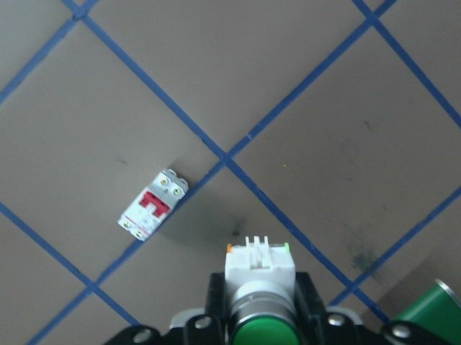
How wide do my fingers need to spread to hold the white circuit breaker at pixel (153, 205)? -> roughly 3.9 centimeters
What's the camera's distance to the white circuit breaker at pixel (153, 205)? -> About 37.5 centimeters from the camera.
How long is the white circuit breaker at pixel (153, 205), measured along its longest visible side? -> Probably 8.5 centimeters.
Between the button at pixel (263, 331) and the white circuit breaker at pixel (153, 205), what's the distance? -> I get 27.7 centimeters.
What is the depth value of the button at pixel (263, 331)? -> Depth: 11.8 centimeters.
